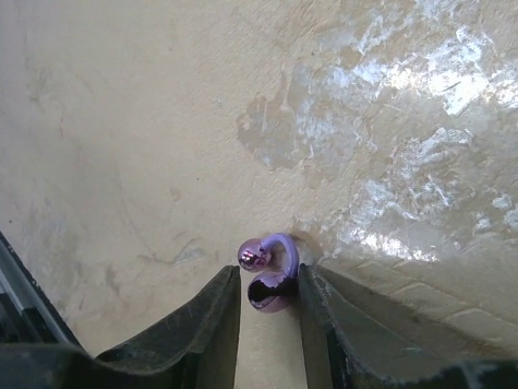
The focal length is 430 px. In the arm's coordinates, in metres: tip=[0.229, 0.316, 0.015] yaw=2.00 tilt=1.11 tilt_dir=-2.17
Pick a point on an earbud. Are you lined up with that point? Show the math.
Earbud: pixel (270, 291)
Going straight down, the gripper lands at: (276, 275)
Offset right in the image: about -0.002 m
Offset up in the image: about -0.006 m
Image right, in the arm's axes = (cos(yaw), sin(yaw)) = (cos(2.00), sin(2.00)) = (-0.416, 0.909)
Image up, in the arm's axes = (-sin(yaw), cos(yaw)) = (-0.909, -0.416)
Move = offset right * image right + offset up * image up = -0.002 * (-0.416, 0.909) + (-0.006) * (-0.909, -0.416) = (0.006, 0.001) m
New position = tip + move = (0.229, 0.316) + (0.006, 0.001) = (0.235, 0.317) m
Length of the move = sqrt(0.006^2 + 0.001^2) = 0.006 m
Lined up (within 0.02 m)? 0.006 < 0.02, so yes
